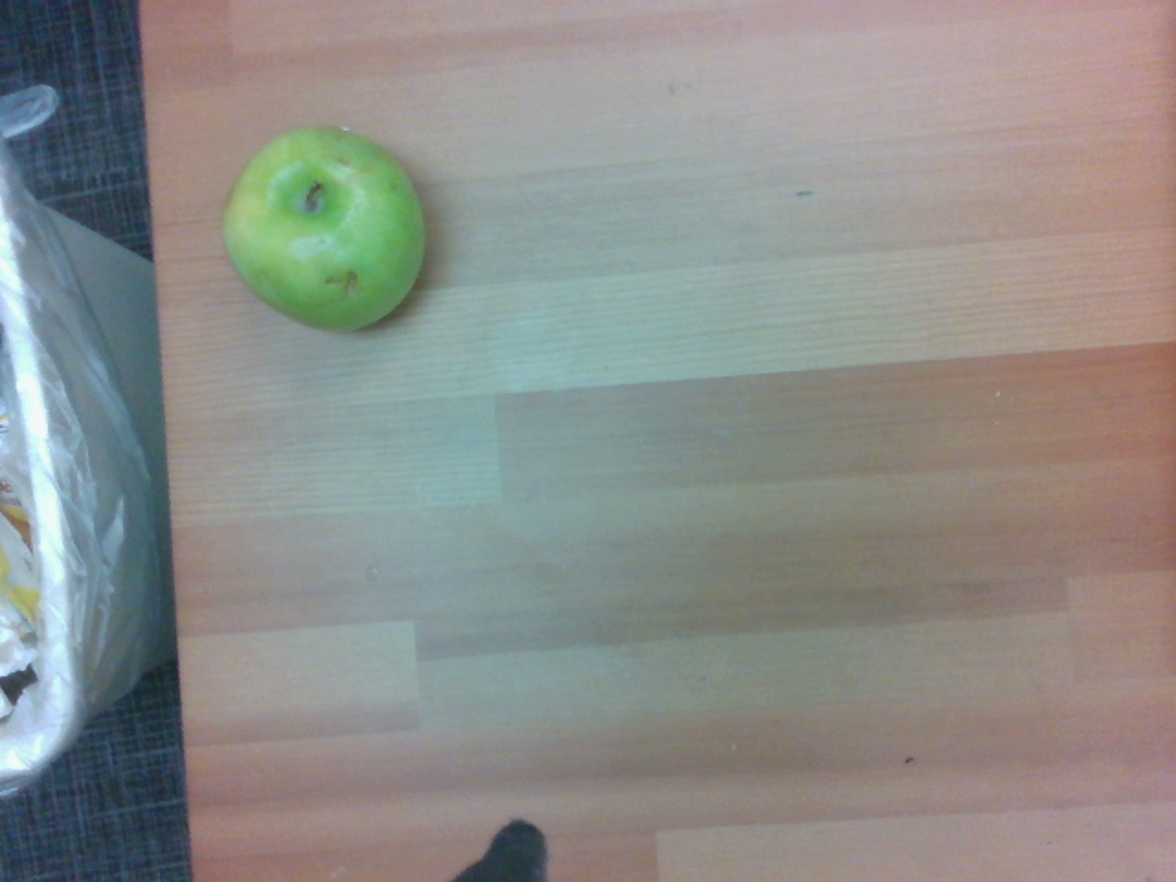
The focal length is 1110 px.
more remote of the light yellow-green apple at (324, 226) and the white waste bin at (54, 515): The white waste bin
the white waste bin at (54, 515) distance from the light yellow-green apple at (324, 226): 0.239 m
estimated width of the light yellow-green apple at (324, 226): 0.071 m
